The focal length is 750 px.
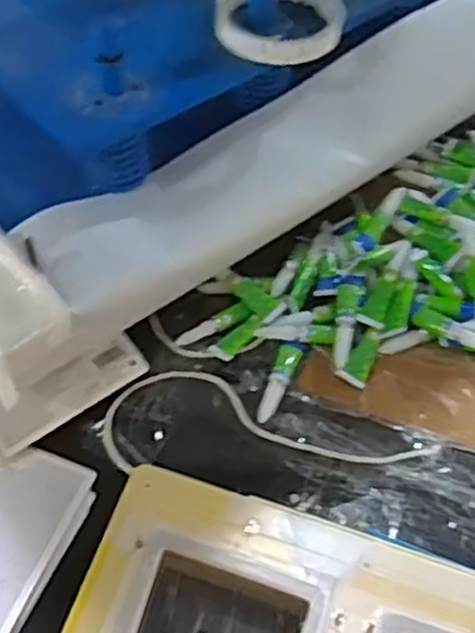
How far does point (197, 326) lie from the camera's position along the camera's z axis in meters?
0.560

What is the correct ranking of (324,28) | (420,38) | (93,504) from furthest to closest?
1. (420,38)
2. (324,28)
3. (93,504)

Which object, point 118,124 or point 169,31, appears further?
point 169,31

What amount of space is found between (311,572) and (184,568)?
7.2 centimetres

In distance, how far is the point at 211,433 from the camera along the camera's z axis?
522 millimetres

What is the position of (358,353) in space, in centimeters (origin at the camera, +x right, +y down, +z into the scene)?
(8.6, 2.6, 55.1)

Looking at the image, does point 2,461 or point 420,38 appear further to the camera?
point 420,38

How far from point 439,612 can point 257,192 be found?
0.301m

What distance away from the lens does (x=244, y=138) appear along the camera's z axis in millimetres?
565

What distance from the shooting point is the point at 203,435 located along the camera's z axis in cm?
52.1

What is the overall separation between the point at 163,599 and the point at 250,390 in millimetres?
164

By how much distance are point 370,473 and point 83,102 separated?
310 mm

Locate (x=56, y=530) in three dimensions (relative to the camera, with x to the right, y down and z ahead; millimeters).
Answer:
(-114, 134, 468)

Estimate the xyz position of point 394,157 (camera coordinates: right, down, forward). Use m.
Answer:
(0.123, -0.126, 0.605)

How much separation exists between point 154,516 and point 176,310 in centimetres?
17.8

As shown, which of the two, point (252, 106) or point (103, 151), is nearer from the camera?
point (103, 151)

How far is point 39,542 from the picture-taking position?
0.460 m

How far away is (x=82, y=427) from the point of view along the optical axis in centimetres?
51.1

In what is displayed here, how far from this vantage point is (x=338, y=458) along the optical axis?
20.38 inches

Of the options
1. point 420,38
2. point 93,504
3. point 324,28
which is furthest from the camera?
point 420,38

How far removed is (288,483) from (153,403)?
107 mm

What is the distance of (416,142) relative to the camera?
0.618 meters

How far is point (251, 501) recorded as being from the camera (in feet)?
1.493
